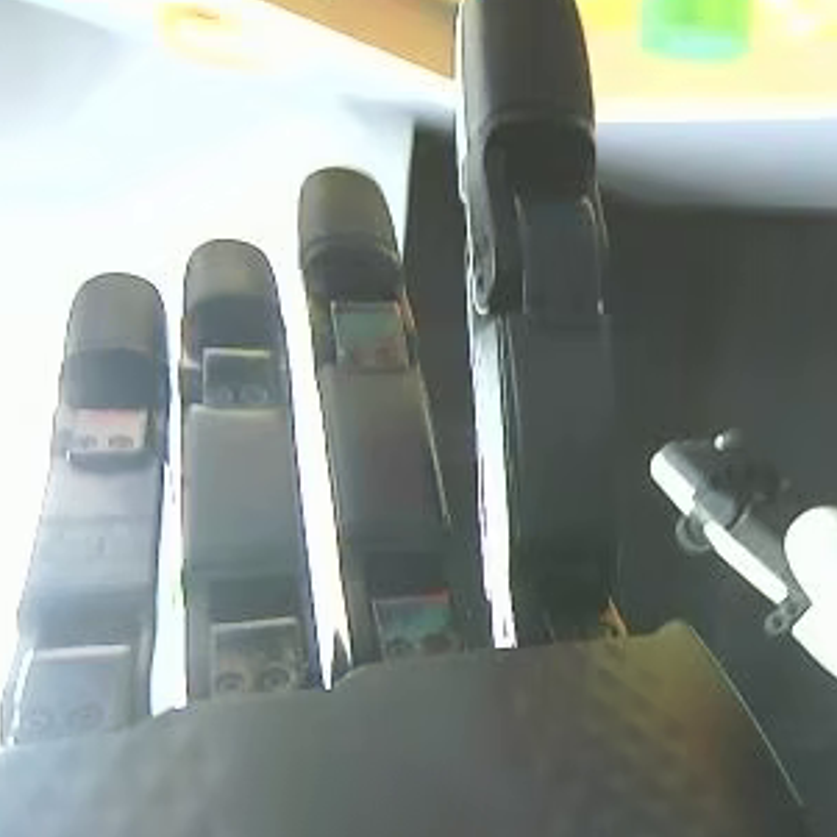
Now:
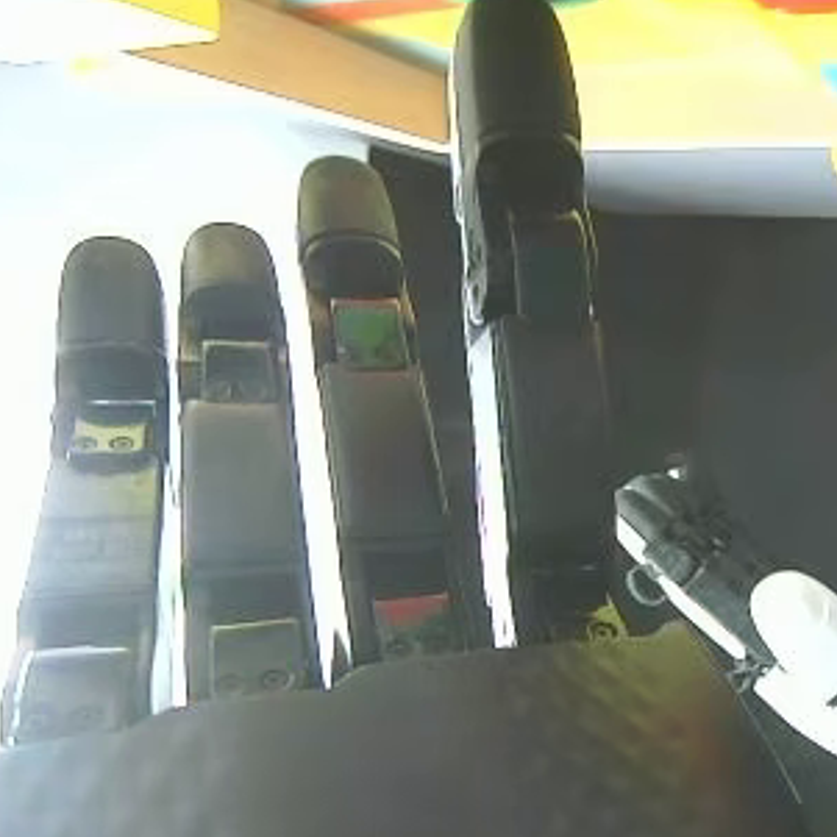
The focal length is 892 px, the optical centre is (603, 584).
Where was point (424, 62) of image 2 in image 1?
hidden
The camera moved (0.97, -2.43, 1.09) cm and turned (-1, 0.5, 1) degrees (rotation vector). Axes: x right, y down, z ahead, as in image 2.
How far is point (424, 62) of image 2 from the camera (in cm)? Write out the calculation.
In image 1: hidden, so can't triangulate
Estimated depth: about 29.5 cm
